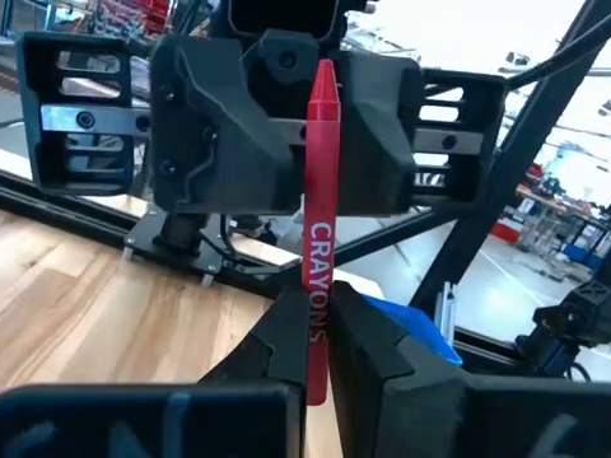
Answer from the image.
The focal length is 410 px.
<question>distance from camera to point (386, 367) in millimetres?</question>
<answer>63 mm</answer>
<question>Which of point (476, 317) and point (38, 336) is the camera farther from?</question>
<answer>point (476, 317)</answer>
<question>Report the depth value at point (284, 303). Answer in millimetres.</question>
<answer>90 mm</answer>
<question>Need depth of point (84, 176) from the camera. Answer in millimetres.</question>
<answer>167 mm</answer>
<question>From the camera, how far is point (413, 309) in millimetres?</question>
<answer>577 mm</answer>
